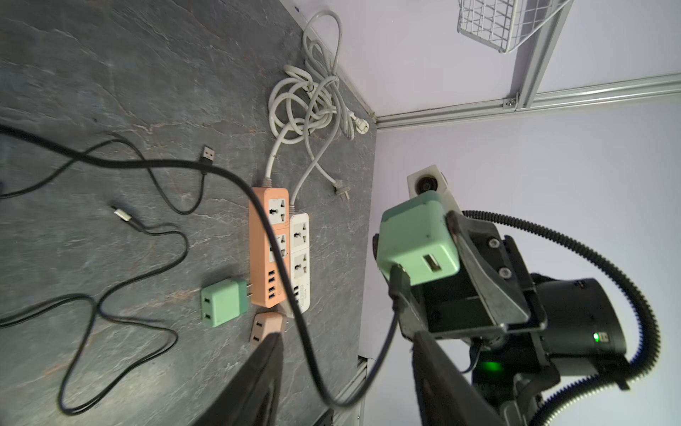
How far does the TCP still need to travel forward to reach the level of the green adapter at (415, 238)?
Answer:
38mm from the fingertips.
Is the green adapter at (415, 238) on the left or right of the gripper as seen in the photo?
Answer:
Should be right.
